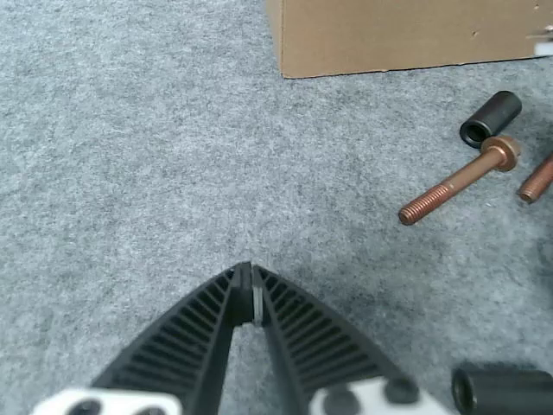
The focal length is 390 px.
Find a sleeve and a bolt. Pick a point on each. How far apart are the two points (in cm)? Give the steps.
Sleeve: pixel (491, 118), depth ≈ 21.2 cm
Bolt: pixel (457, 182), depth ≈ 20.0 cm
Difference in the image plane ≈ 4.3 cm
Depth difference = 21.2 − 20.0 = 1.2 cm
Total distance = √(difference in the image plane² + depth difference²) = √(4.3² + 1.2²) = 4.5 cm
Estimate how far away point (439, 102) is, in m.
0.241
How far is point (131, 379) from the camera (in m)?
0.081
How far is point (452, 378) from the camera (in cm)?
16.1
